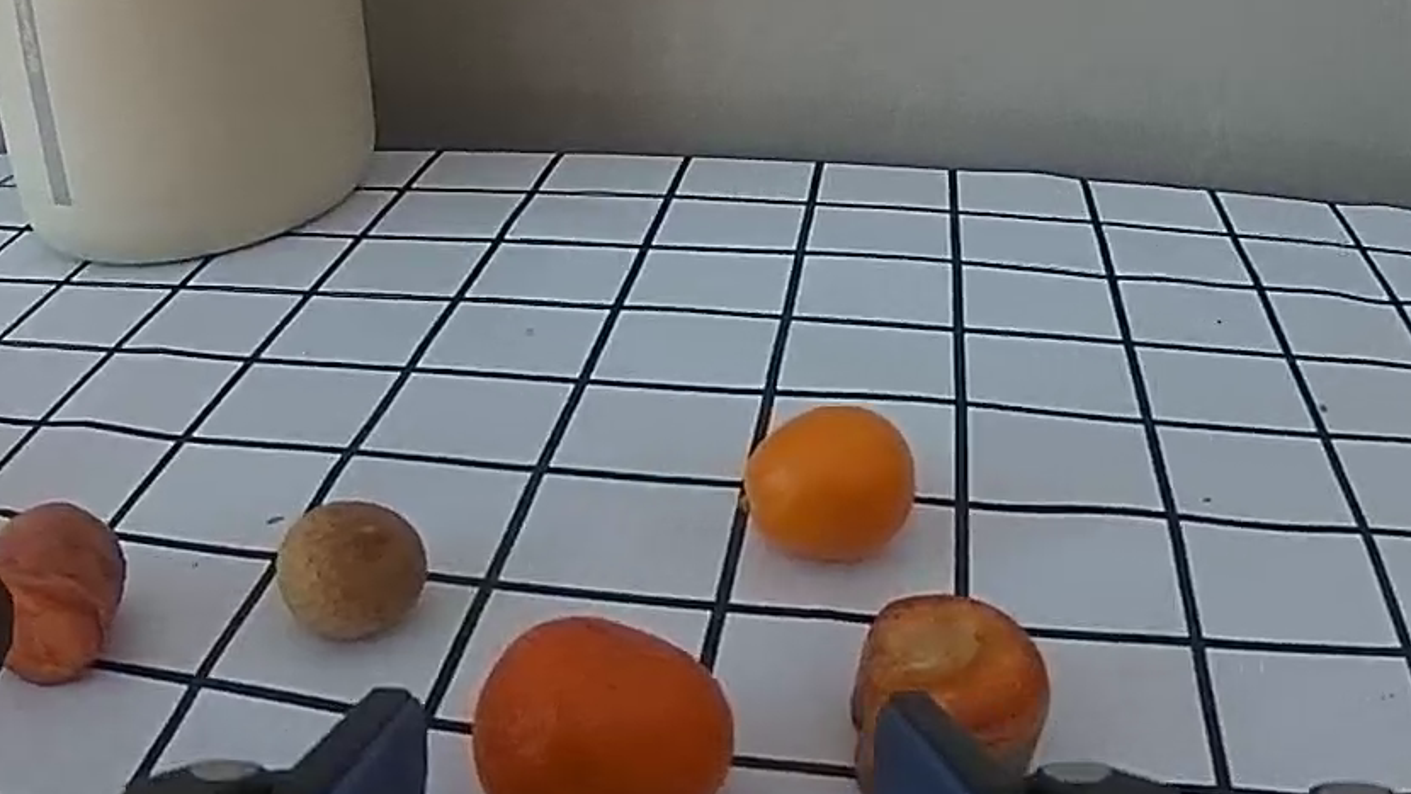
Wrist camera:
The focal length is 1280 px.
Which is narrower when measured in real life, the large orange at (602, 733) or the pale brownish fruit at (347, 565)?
The pale brownish fruit
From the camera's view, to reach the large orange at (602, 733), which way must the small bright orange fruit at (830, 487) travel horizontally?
Left
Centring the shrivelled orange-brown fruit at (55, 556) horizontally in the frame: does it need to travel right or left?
Right
